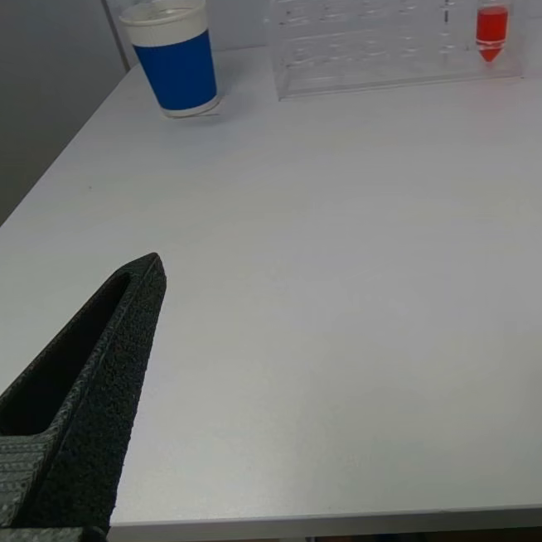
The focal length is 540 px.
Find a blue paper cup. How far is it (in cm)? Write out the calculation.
Location: (166, 23)
Edges: (140, 62), (210, 52)
Span in the image = sqrt((210 - 140)**2 + (62 - 52)**2) = 71 px
Physical span ~ 6.3 cm
Depth = focal length * physical span / span in the image = 540 * 6.3 / 71 = 47.9 cm
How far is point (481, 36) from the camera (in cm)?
48.6
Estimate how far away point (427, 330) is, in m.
0.279
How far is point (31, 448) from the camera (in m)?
0.071
